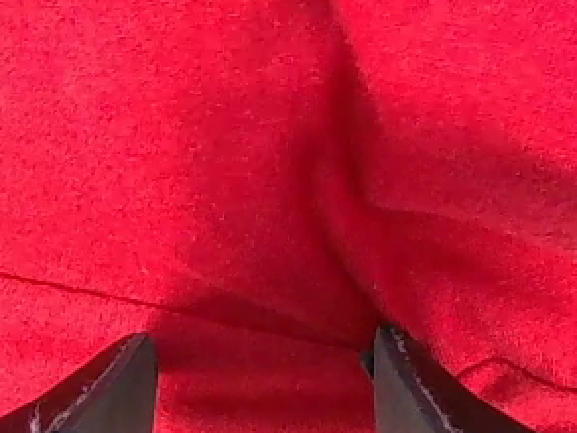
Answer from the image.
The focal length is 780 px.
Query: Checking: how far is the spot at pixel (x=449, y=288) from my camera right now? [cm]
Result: Roughly 13.3 cm
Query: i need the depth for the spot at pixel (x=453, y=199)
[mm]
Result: Roughly 126 mm
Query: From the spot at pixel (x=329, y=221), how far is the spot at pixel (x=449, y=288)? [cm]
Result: Roughly 2.4 cm
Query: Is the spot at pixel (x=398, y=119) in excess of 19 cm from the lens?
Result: Nope
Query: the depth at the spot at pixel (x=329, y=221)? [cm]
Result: Roughly 13.4 cm
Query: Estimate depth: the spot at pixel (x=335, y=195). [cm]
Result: Roughly 13.3 cm
